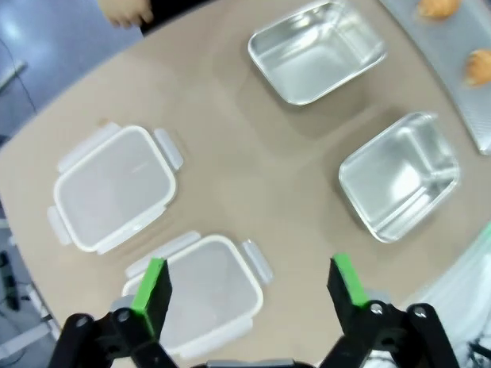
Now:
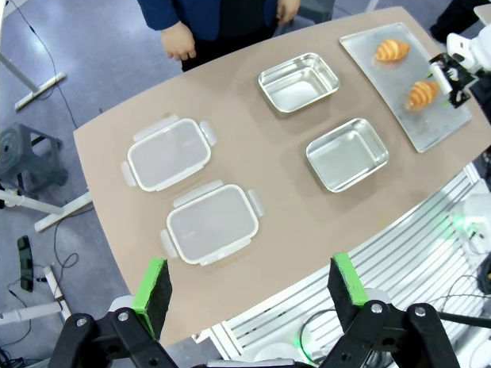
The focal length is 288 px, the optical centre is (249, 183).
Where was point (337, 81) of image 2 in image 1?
[380, 47]
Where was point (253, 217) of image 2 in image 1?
[254, 285]
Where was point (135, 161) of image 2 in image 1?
[65, 204]
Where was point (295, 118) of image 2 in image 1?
[313, 110]
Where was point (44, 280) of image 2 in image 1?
[29, 298]
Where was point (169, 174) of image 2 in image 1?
[114, 223]
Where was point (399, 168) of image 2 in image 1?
[463, 181]
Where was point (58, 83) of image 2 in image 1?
[18, 74]
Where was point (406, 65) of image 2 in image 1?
[458, 24]
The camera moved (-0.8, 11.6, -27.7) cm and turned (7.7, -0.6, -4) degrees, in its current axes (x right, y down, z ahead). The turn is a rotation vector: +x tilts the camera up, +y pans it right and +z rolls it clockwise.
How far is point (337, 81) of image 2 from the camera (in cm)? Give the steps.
Same point in image 1: (380, 47)
Lens distortion: too large to triangulate
Depth ~ 66.6 cm
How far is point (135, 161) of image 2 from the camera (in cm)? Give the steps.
Same point in image 1: (65, 204)
Lens distortion: too large to triangulate
Depth ~ 65.1 cm
